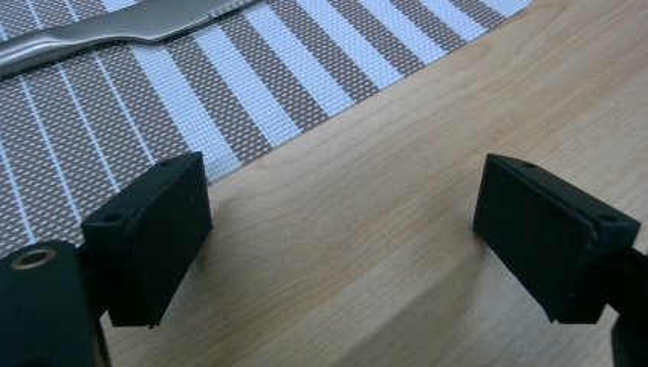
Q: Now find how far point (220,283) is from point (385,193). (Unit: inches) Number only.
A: 2.2
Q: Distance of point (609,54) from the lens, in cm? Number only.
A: 13.5
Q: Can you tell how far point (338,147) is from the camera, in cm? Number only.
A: 11.2
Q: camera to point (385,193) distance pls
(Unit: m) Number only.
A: 0.106
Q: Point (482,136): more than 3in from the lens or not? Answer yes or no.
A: Yes.
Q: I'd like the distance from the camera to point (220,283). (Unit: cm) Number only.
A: 9.3
